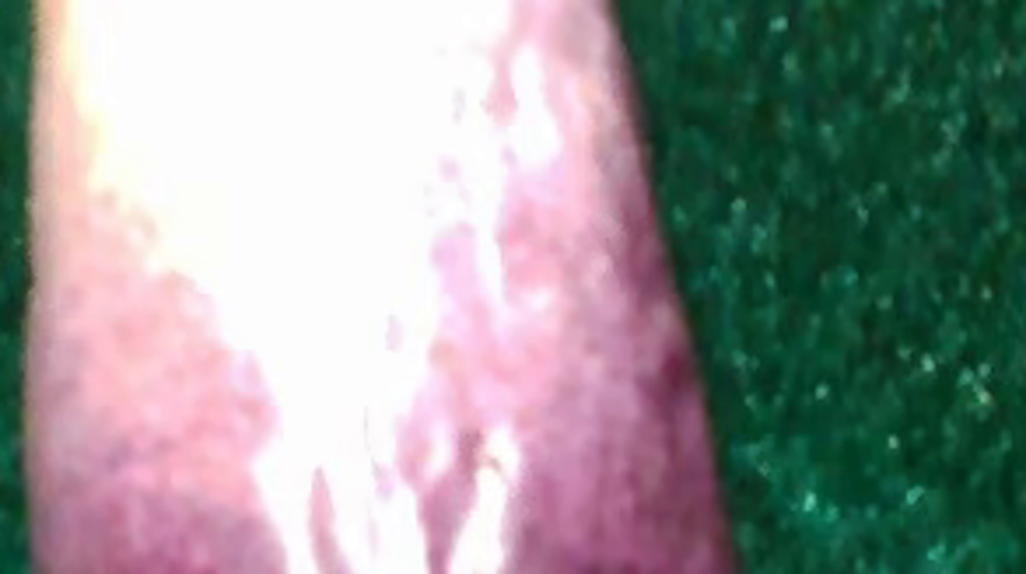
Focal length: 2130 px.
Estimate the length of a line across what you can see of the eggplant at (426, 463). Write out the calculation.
True size ≈ 3.2 cm
Endpoints: (34, 496), (707, 440)
Apparent size = √((707 - 34)² + (496 - 440)²) = 675 px
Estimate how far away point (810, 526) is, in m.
0.133
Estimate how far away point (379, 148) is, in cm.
9.5
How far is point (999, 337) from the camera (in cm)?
13.0
